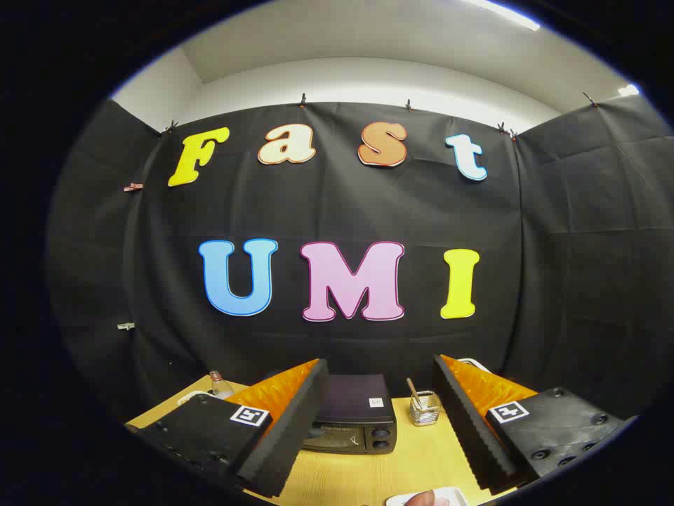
Operator: How much distance separates the camera from the toaster oven at (353,420)? Roughly is fine.
Robot: 319 mm.
Operator: How much distance separates the camera from point (538,350)? Roughly is fine.
Robot: 580 mm.
Operator: How much distance separates the camera from point (412,261)? Roughly is fine.
Robot: 735 mm.
Operator: How much distance separates the camera from point (529,274)? Roughly is fine.
Robot: 678 mm.
Operator: How much distance separates the camera from point (374,341)? Roughly is fine.
Robot: 716 mm.
Operator: How much distance separates the camera from point (201,276)? Roughly is fine.
Robot: 766 mm.
Operator: how about point (250,284), is it farther than 2000 mm from the camera
(yes/no)
Robot: No.
